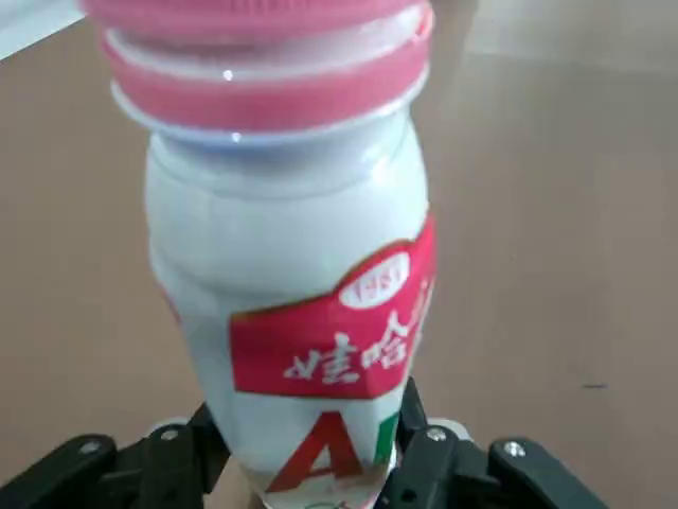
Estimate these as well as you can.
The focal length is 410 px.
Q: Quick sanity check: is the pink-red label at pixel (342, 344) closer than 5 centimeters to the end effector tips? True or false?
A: false
